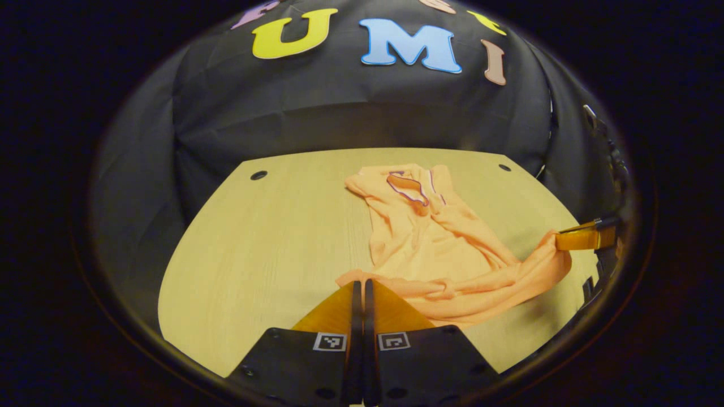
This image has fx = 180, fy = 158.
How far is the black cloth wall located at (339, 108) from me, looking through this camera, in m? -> 0.521 m.
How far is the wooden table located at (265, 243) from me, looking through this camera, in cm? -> 29.4 cm.
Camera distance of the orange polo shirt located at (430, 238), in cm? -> 27.9 cm.
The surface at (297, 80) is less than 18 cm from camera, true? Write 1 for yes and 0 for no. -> 0
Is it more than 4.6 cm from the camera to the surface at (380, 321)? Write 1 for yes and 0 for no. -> 1
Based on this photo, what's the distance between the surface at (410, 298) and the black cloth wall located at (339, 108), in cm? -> 62.0 cm.
